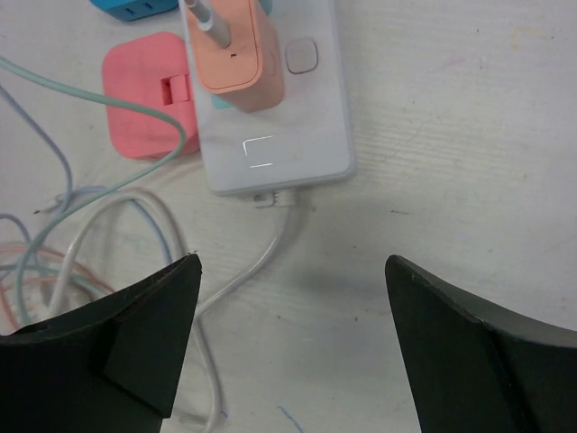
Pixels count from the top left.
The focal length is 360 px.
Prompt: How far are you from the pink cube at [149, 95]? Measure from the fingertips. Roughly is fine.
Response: 13 cm.

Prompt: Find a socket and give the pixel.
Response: [279, 144]

